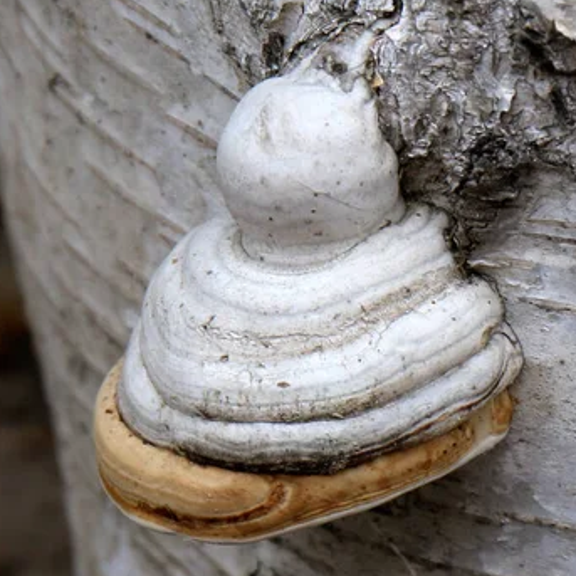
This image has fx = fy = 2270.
Work out how far the bracket fungus is from the camera's viewpoint. Reply in plain English. The camera sees the bracket fungus at a depth of 0.614 m.
Which has the larger distance to the camera, pixel (160, 237) or pixel (351, 71)? Reply in plain English. Of pixel (160, 237) and pixel (351, 71), the more distant from the viewpoint is pixel (160, 237).
how far between the bracket fungus @ (303, 336) and the bark knot @ (424, 57)
Reply in plain English. The distance separating the bracket fungus @ (303, 336) and the bark knot @ (424, 57) is roughly 0.083 m.
From the camera, how far is the bark knot @ (424, 57)? Reply in plain English. The z-distance from the camera to the bark knot @ (424, 57) is 0.620 m.
